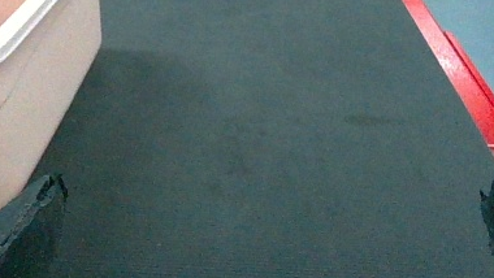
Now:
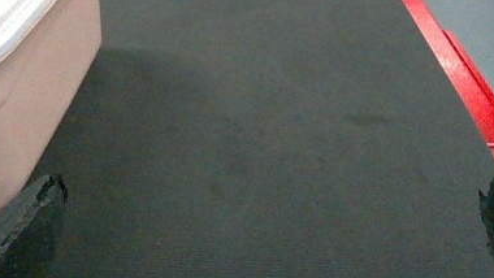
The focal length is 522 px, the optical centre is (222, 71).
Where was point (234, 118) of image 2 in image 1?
[234, 119]
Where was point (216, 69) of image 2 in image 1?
[216, 69]
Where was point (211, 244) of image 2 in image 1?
[211, 245]
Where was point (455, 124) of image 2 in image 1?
[456, 124]
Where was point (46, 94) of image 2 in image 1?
[46, 94]
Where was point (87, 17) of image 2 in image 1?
[87, 17]
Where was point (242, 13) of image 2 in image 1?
[242, 13]
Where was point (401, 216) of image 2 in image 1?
[401, 217]
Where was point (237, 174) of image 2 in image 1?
[237, 175]
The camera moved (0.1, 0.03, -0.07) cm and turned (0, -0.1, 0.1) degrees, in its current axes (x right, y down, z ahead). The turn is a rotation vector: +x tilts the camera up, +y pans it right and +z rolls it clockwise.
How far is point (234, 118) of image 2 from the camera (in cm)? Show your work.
Match in image 1: (234, 119)
Lens distortion: small
With the camera's turn undone = (234, 119) rotated by (0, 0.1, -0.1) degrees = (235, 119)
Shift in x = 235 − 234 = 1 px, too small to triangulate
Depth by eye ≈ 47.8 cm
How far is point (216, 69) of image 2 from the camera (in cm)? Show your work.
Match in image 1: (216, 69)
Lens distortion: small
With the camera's turn undone = (216, 69) rotated by (0, 0.1, -0.1) degrees = (217, 69)
Shift in x = 217 − 216 = 1 px, too small to triangulate
Depth by eye ≈ 55.7 cm
